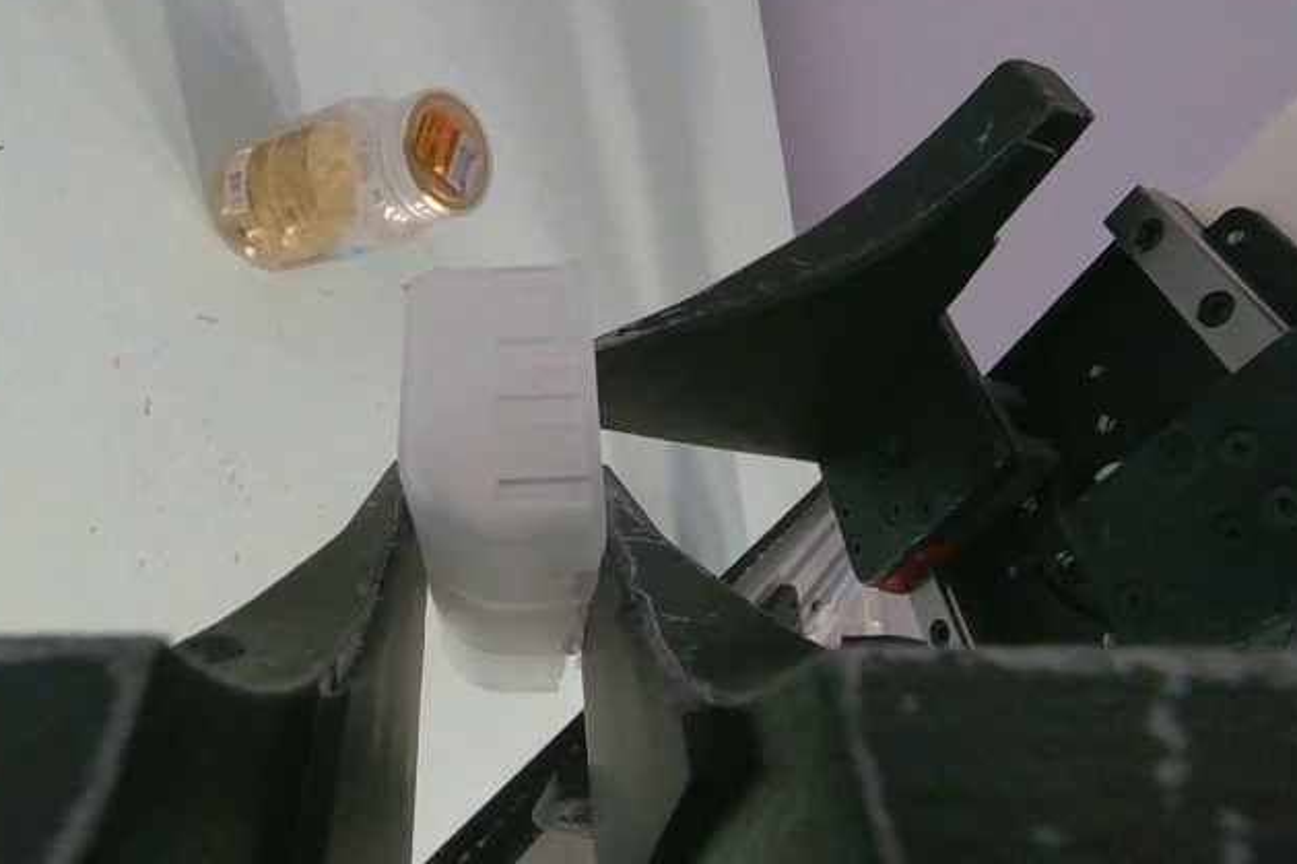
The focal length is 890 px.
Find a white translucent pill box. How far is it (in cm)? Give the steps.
Location: (502, 421)
Endpoints: (403, 483), (601, 476)
Size in pixels = sqrt((601 - 403)^2 + (483 - 476)^2) = 198 px
Actual size: about 2.4 cm
Depth = focal length * actual size / size in pixels = 890 * 2.4 / 198 = 10.8 cm
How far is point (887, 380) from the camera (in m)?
0.20
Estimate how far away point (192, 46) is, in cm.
31.0
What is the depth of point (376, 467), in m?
0.37
